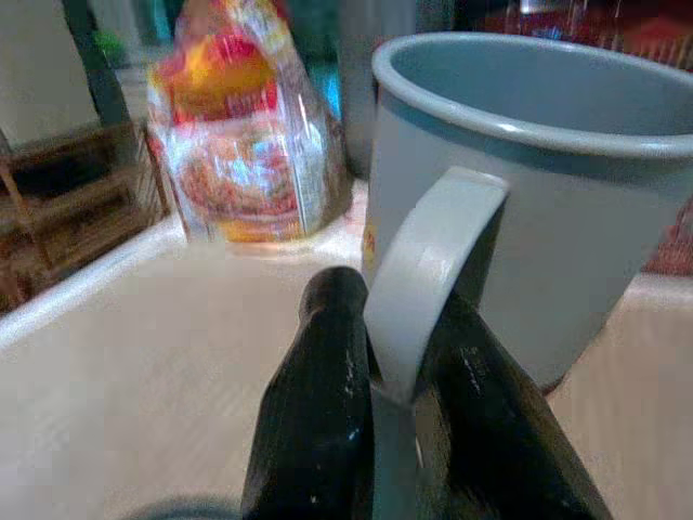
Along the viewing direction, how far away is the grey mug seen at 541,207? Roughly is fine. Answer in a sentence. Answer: Measured from the camera, the grey mug seen at 541,207 is 9 centimetres away.
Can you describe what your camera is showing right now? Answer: A light grey mug stands on a pale tabletop, with my black gripper fingers reaching in around its handle. Behind it is a shiny plastic packet with red and yellow printing and a picture of food on it. The background is blurry, with a brown wooden-looking rack or piece of furniture off to the left.
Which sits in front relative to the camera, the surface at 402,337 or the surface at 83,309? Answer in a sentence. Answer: Looking at the surface at 402,337 and the surface at 83,309, what sits nearer the lens is the surface at 402,337.
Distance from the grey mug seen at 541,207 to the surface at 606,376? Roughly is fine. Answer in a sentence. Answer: Between the surface at 606,376 and the grey mug seen at 541,207, the distance is 11 centimetres.
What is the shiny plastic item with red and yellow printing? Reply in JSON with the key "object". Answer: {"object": "food packet"}
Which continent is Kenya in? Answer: Africa
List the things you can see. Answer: I can see a grey mug, a red and yellow food packet, a pale tabletop, my black gripper fingers and a brown slatted rack or piece of furniture.
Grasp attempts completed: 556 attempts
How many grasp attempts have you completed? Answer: 556 attempts
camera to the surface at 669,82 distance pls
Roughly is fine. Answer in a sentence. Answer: The surface at 669,82 lies at roughly 12 centimetres from the camera.
